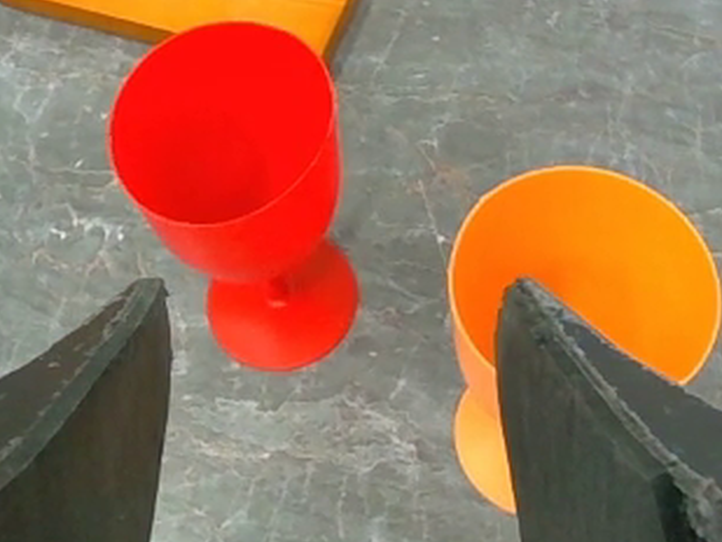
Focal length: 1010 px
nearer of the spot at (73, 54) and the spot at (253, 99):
the spot at (253, 99)
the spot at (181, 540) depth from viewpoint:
45.7 cm
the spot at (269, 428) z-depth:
47.6 cm
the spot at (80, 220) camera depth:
53.0 cm
